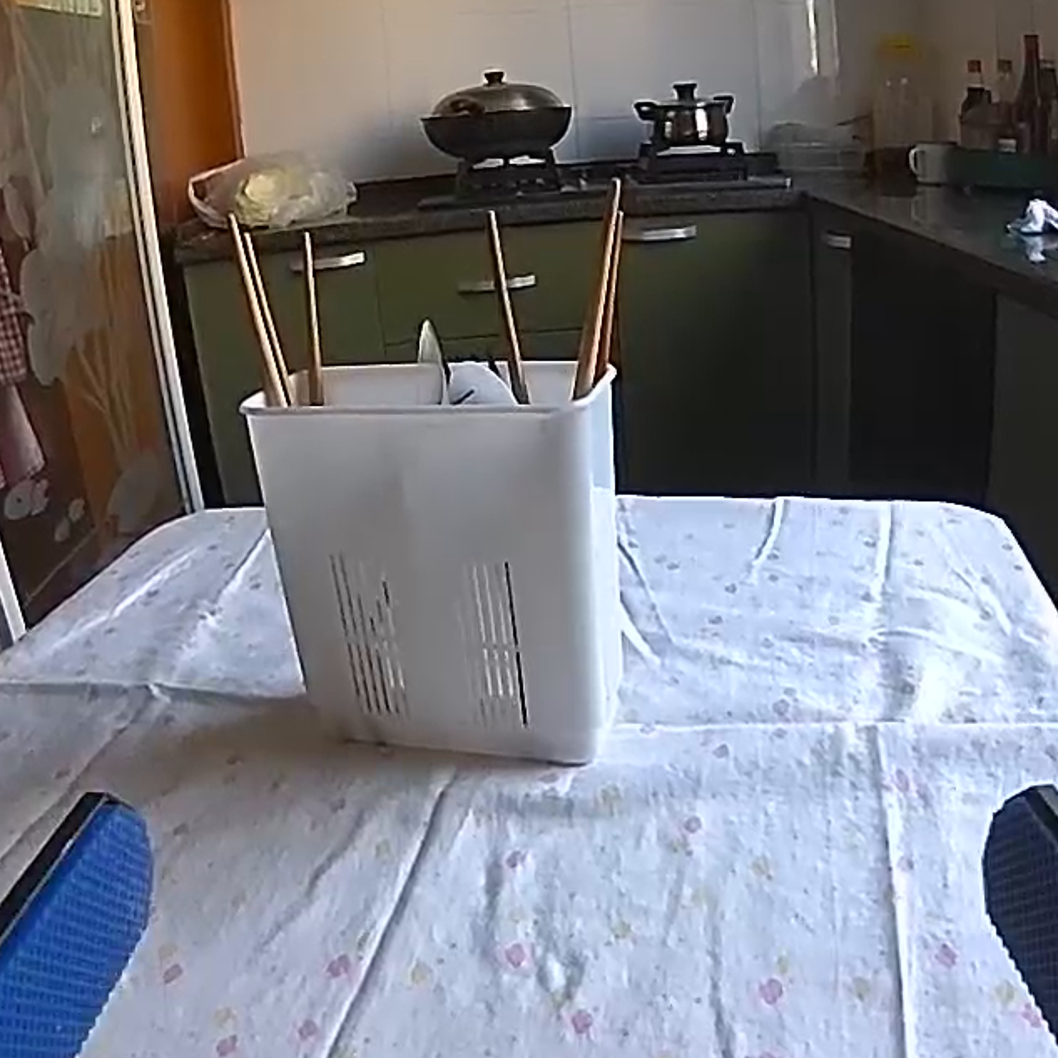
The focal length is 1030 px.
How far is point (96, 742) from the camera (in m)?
0.460
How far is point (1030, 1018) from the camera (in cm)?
27.0
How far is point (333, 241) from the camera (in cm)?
194.6
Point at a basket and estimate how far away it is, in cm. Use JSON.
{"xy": [447, 549], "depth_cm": 39.4}
